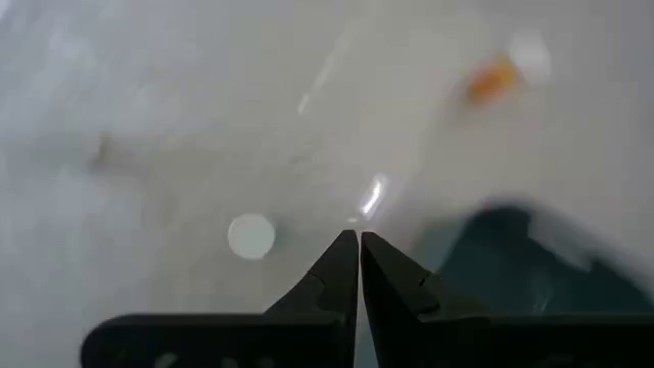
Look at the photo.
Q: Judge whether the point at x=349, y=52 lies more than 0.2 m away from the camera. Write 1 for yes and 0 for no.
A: 1
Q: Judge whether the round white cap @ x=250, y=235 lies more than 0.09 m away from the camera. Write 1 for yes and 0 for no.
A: 1
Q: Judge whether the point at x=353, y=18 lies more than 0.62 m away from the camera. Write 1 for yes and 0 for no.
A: 0
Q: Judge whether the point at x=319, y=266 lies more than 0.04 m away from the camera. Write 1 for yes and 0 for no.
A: 1
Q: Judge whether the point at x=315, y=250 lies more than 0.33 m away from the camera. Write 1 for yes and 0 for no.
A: 0
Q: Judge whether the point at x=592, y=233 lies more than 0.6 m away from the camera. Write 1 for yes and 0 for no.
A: 0
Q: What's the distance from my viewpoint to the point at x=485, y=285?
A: 0.266 m from the camera.
